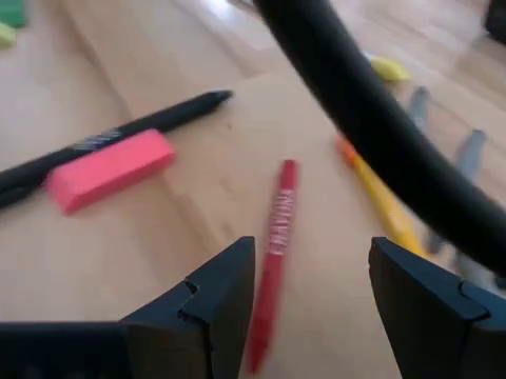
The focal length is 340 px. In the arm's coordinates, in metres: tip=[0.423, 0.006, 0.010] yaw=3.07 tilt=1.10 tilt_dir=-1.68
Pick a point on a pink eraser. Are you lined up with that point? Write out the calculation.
Pink eraser: pixel (109, 167)
Where the gripper would land if lowered vertically: (310, 281)
Error right in the image ≈ -0.082 m
Error up in the image ≈ 0.042 m
Image right, in the arm's axes = (cos(yaw), sin(yaw)) = (cos(3.07), sin(3.07)) = (-0.997, 0.072)
Image up, in the arm's axes = (-sin(yaw), cos(yaw)) = (-0.072, -0.997)
Move = error right × image right + error up × image up = -0.082 × (-0.997, 0.072) + 0.042 × (-0.072, -0.997) = (0.079, -0.048) m
New position = tip + move = (0.423, 0.006) + (0.079, -0.048) = (0.502, -0.042) m
Distance to move = √(0.079² + (-0.048)²) = 0.092 m
Lined up (within 0.02 m)? 0.092 ≥ 0.02, so no
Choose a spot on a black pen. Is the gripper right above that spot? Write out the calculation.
Black pen: pixel (75, 147)
Where the gripper would land if lowered vertically: (310, 281)
Error right in the image ≈ -0.099 m
Error up in the image ≈ 0.052 m
Image right, in the arm's axes = (cos(yaw), sin(yaw)) = (cos(3.07), sin(3.07)) = (-0.997, 0.072)
Image up, in the arm's axes = (-sin(yaw), cos(yaw)) = (-0.072, -0.997)
Move = error right × image right + error up × image up = -0.099 × (-0.997, 0.072) + 0.052 × (-0.072, -0.997) = (0.095, -0.059) m
New position = tip + move = (0.423, 0.006) + (0.095, -0.059) = (0.518, -0.053) m
Distance to move = √(0.095² + (-0.059)²) = 0.112 m
Lined up (within 0.02 m)? 0.112 ≥ 0.02, so no
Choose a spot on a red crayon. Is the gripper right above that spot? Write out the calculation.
Red crayon: pixel (278, 244)
Where the gripper would land if lowered vertically: (310, 281)
Error right in the image ≈ -0.011 m
Error up in the image ≈ 0.013 m
Image right, in the arm's axes = (cos(yaw), sin(yaw)) = (cos(3.07), sin(3.07)) = (-0.997, 0.072)
Image up, in the arm's axes = (-sin(yaw), cos(yaw)) = (-0.072, -0.997)
Move = error right × image right + error up × image up = -0.011 × (-0.997, 0.072) + 0.013 × (-0.072, -0.997) = (0.010, -0.014) m
New position = tip + move = (0.423, 0.006) + (0.010, -0.014) = (0.433, -0.008) m
Distance to move = √(0.010² + (-0.014)²) = 0.017 m
Lined up (within 0.02 m)? 0.017 < 0.02, so yes
